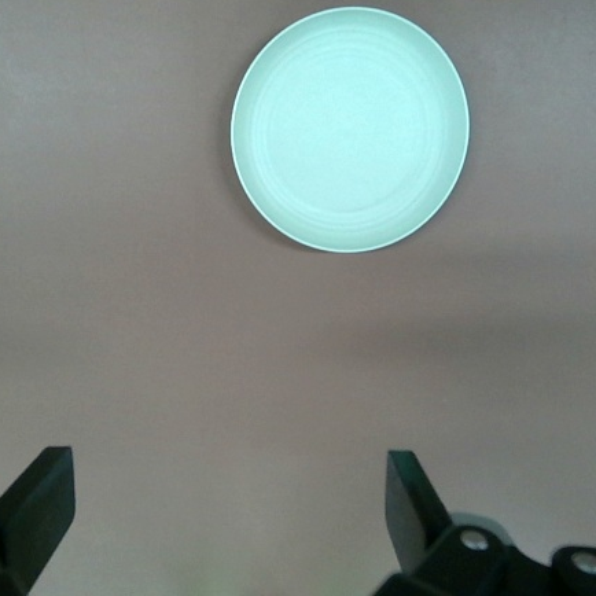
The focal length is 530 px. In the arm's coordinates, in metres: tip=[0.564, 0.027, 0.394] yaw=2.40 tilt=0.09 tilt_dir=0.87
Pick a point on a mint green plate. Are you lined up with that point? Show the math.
Mint green plate: pixel (350, 128)
Going straight down, the gripper lands at: (253, 248)
Gap right in the picture: about 0.095 m
Gap up in the picture: about 0.117 m
Picture right, in the arm's axes = (cos(yaw), sin(yaw)) = (cos(2.40), sin(2.40)) = (-0.737, 0.675)
Picture up, in the arm's axes = (-sin(yaw), cos(yaw)) = (-0.675, -0.737)
Move = gap right * picture right + gap up * picture up = 0.095 * (-0.737, 0.675) + 0.117 * (-0.675, -0.737) = (-0.149, -0.022) m
New position = tip + move = (0.564, 0.027) + (-0.149, -0.022) = (0.415, 0.005) m
Length of the move = sqrt((-0.149)^2 + (-0.022)^2) = 0.151 m
Lined up (within 0.02 m)? 0.151 >= 0.02, so no
